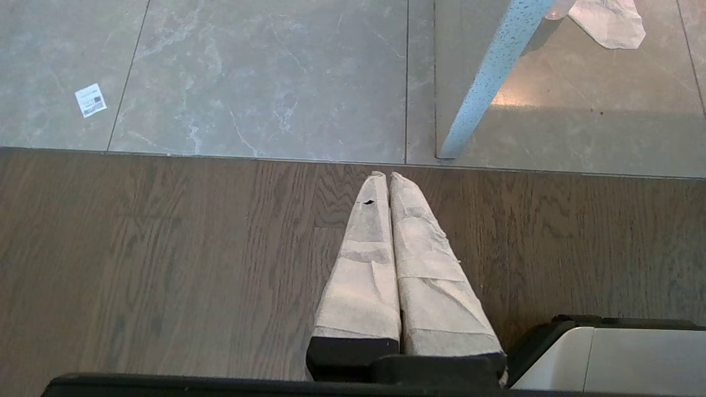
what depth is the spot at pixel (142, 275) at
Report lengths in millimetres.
approx. 689 millimetres
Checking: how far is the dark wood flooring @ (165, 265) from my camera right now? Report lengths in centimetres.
approx. 69.4 centimetres
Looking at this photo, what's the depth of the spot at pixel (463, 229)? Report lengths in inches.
approx. 27.8 inches
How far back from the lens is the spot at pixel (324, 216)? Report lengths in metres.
approx. 0.718 metres
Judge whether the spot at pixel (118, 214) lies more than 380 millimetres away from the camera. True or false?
true
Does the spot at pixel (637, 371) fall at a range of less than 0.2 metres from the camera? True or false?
false
